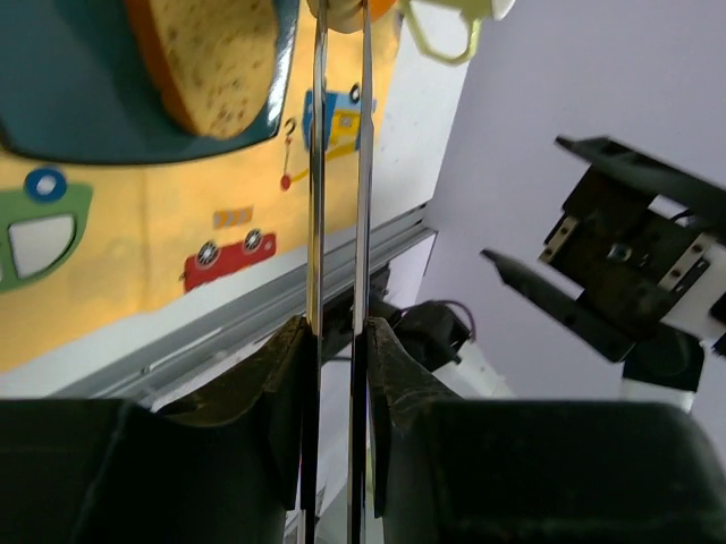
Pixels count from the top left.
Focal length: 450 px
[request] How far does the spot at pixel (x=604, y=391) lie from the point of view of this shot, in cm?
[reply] The camera is 76.1 cm from the spot at pixel (x=604, y=391).
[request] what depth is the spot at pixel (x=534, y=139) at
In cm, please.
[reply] Close to 68.4 cm.
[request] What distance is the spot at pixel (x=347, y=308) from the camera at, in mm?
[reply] Roughly 568 mm from the viewpoint.
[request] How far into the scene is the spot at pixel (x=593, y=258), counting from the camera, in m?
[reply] Its depth is about 0.326 m.
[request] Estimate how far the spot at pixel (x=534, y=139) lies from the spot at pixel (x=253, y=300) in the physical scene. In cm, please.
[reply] They're about 52.1 cm apart.
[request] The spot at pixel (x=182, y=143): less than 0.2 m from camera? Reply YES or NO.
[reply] NO
